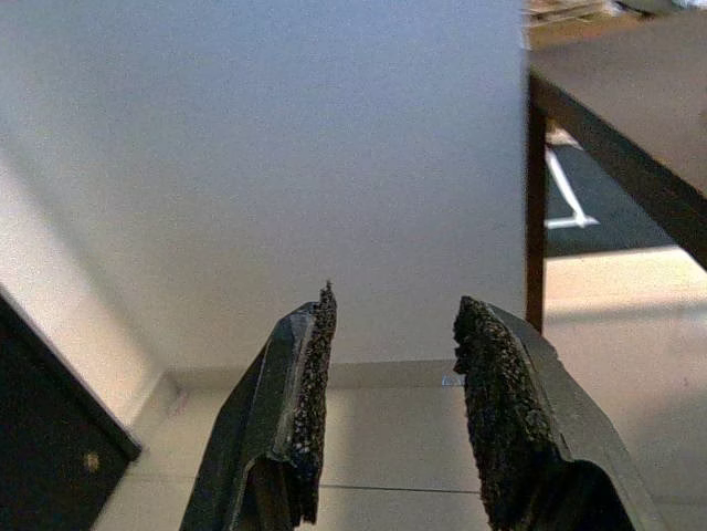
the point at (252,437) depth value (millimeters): 71
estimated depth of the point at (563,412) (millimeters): 72
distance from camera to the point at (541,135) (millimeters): 757
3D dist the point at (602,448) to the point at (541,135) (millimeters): 783
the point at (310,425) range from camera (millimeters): 69
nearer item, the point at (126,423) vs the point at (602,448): point at (602,448)
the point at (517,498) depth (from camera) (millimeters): 74
